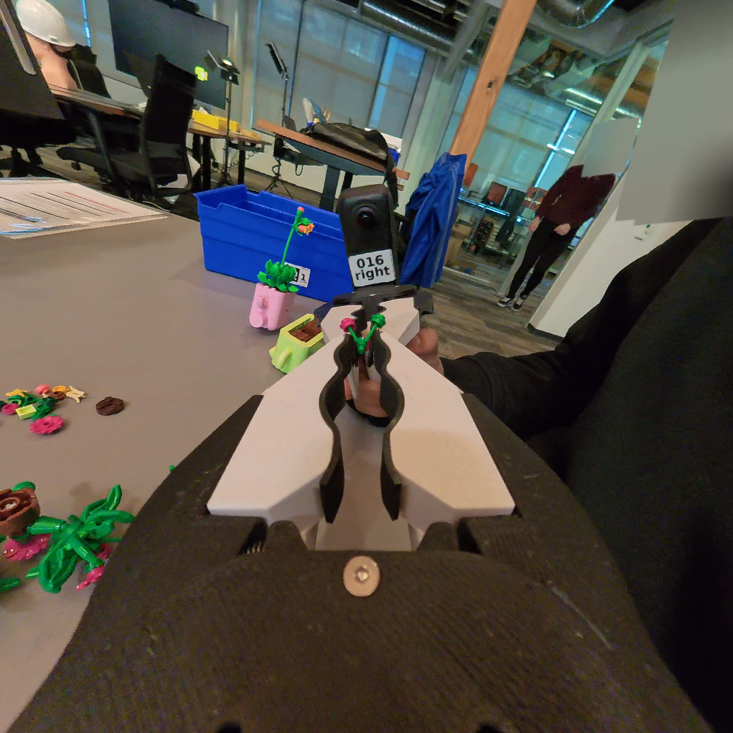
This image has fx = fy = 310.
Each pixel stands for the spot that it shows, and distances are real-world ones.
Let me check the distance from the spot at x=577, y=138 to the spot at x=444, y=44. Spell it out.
Two hundred fifty-one centimetres.
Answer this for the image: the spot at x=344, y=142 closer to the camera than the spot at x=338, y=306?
No.
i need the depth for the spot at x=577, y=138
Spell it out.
Four hundred seventy-seven centimetres.
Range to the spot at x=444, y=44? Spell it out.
Four hundred seventy centimetres.
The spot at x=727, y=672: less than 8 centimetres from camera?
No.
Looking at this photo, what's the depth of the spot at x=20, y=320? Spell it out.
Twenty-seven centimetres.
